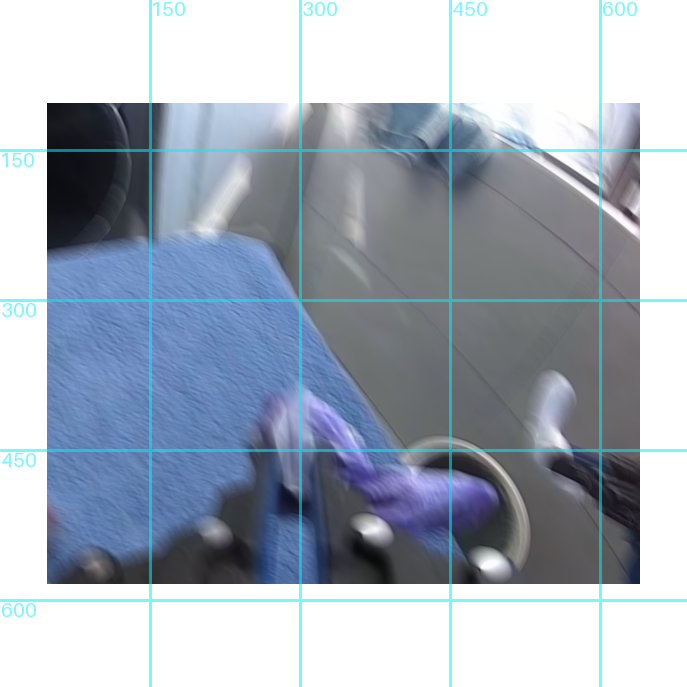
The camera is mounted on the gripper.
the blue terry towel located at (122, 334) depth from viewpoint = 30.0 centimetres
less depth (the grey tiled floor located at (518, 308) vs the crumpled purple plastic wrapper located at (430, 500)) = the crumpled purple plastic wrapper
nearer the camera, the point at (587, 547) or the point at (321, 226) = the point at (587, 547)
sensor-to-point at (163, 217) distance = 85.4 centimetres
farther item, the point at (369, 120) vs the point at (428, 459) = the point at (369, 120)
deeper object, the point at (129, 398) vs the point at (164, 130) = the point at (164, 130)
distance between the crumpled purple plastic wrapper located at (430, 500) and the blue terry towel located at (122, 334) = 29.1 centimetres
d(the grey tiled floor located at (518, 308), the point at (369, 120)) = 51.3 centimetres
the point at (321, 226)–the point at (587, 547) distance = 98.2 centimetres
